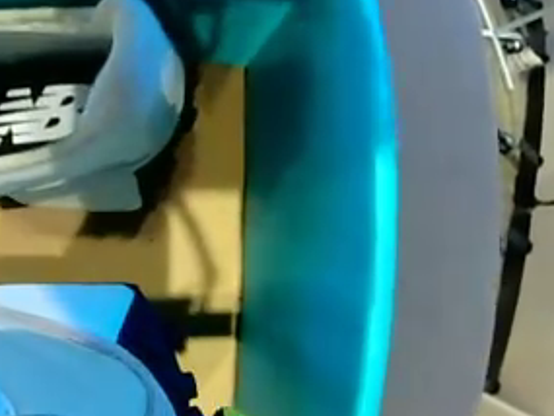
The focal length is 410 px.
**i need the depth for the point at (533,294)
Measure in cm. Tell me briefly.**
Depth: 121.0 centimetres.

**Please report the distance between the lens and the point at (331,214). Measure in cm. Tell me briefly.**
14.4 centimetres, roughly.

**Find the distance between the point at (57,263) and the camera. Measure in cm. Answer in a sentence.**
It's about 20.6 centimetres away.

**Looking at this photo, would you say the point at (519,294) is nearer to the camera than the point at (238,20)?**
no

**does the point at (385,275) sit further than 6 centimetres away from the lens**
yes

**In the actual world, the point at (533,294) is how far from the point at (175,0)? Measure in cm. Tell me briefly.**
Around 145.5 centimetres, point to point.

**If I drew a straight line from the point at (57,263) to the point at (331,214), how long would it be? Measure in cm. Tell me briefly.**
Just about 15.7 centimetres.

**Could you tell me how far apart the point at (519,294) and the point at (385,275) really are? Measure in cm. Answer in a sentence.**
That's roughly 145.8 centimetres.

